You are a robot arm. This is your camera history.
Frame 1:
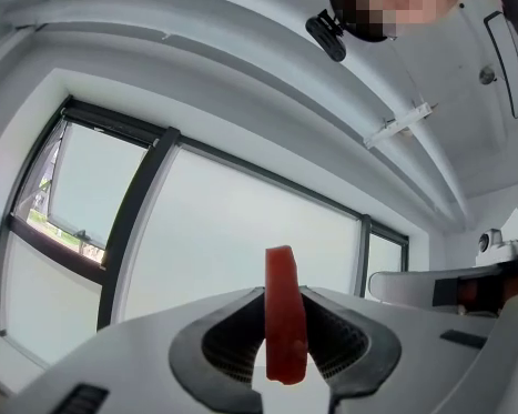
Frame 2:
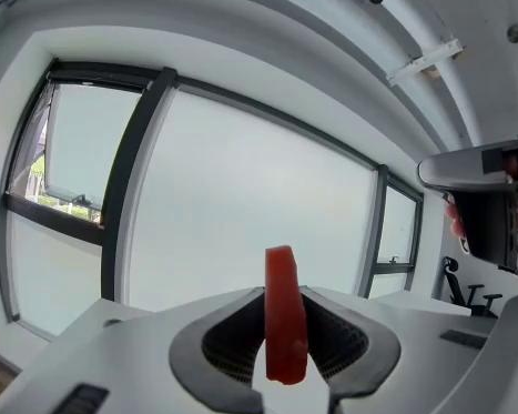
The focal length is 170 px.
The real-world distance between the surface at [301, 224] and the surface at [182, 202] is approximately 0.684 m.
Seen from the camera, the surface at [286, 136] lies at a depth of 0.983 m.
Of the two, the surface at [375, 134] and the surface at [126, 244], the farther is the surface at [375, 134].
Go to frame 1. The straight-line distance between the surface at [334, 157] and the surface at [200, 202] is 0.860 m.
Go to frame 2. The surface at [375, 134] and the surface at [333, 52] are 0.530 m apart.
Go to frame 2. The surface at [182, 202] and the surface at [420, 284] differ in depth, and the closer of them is the surface at [182, 202].
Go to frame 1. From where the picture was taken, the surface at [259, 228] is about 1.064 m away.
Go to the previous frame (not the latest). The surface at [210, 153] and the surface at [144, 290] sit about 0.857 m from each other.
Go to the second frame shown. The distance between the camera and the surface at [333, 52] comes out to 0.612 m.
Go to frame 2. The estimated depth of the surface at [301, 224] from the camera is 1.010 m.
